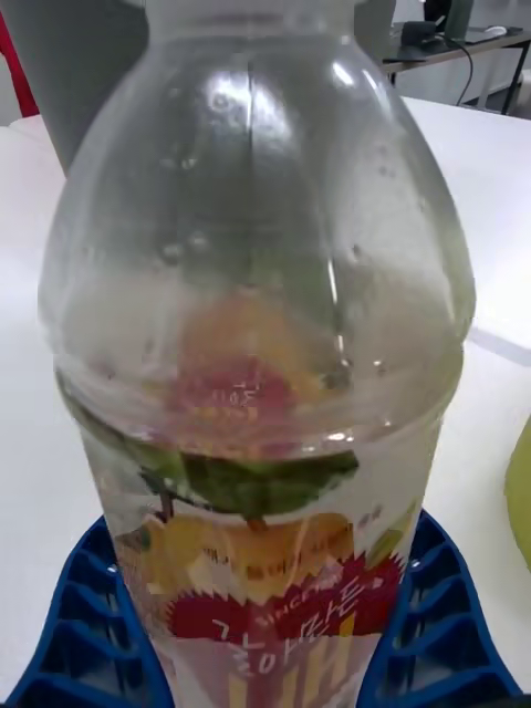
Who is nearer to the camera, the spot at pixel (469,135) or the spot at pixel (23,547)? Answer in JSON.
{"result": "spot at pixel (23,547)"}
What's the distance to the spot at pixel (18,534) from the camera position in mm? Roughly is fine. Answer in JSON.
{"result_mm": 191}
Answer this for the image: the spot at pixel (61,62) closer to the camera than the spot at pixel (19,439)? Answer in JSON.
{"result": true}
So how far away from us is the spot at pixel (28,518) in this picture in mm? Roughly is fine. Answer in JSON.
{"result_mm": 197}
